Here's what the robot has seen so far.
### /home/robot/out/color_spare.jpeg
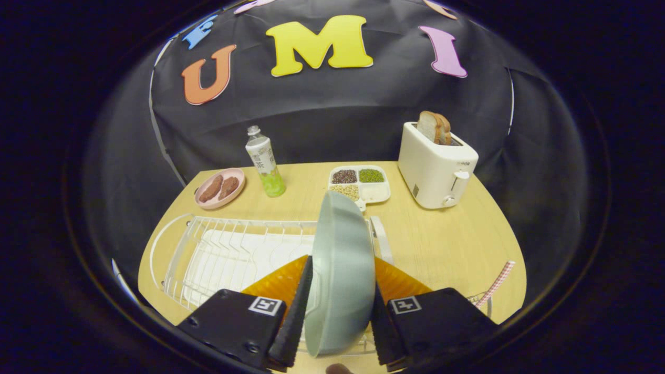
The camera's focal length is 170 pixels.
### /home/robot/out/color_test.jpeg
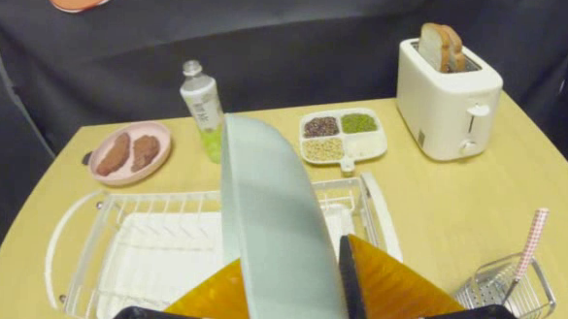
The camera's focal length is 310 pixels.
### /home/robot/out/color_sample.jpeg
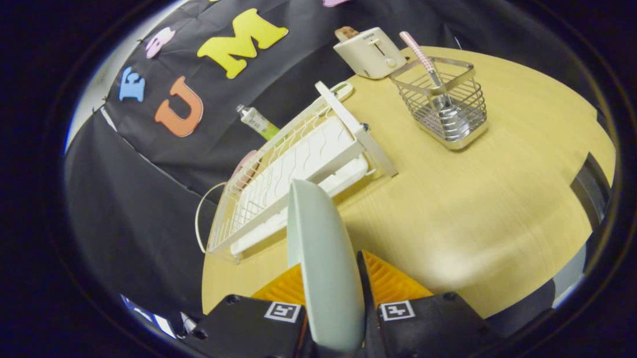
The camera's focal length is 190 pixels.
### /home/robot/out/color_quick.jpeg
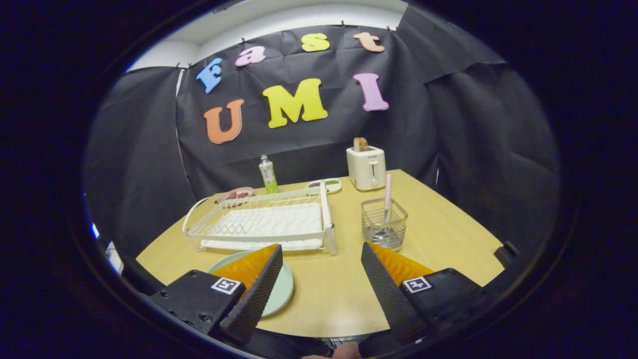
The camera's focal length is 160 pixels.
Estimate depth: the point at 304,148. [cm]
92.5

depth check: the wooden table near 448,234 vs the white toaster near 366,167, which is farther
white toaster

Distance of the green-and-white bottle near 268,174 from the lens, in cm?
69.0

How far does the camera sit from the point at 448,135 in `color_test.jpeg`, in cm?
45.6

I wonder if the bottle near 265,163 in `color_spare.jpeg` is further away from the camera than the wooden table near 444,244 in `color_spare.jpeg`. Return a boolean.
True

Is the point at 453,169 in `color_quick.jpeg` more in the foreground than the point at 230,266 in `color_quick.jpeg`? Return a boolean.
False

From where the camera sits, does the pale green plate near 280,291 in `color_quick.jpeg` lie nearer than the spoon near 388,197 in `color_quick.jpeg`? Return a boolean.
True

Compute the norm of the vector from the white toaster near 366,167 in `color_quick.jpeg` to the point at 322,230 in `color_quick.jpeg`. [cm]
31.2

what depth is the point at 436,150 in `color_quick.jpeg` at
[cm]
84.8

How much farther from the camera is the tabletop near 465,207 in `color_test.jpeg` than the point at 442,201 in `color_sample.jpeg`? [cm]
25.4

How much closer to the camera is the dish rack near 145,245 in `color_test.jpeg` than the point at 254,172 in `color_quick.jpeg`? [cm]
51.1

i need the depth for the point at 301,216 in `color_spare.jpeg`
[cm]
39.4

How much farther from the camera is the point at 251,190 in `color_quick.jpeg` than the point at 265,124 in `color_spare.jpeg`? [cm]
23.2

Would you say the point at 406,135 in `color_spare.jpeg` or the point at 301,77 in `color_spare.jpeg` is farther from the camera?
point at 301,77 in `color_spare.jpeg`

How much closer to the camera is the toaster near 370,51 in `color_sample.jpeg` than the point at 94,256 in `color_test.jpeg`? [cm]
10.5

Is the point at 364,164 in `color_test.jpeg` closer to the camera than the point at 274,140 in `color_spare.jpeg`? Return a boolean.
True

